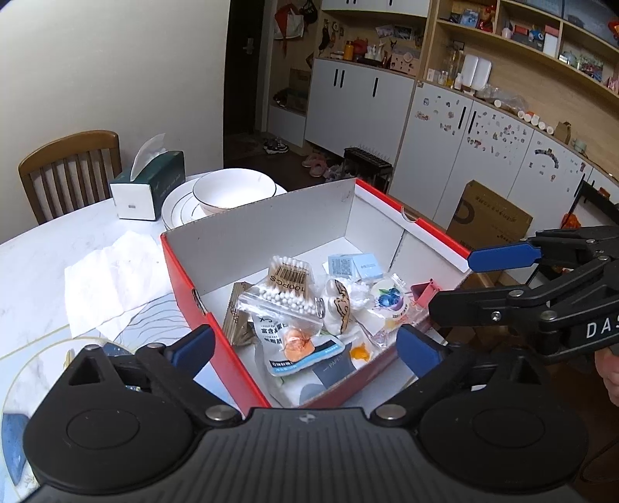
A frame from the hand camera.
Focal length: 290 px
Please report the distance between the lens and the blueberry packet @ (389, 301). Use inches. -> roughly 12.2 inches
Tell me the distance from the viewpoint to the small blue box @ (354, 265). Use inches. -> roughly 13.0 inches
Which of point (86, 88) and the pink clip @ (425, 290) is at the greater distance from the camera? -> point (86, 88)
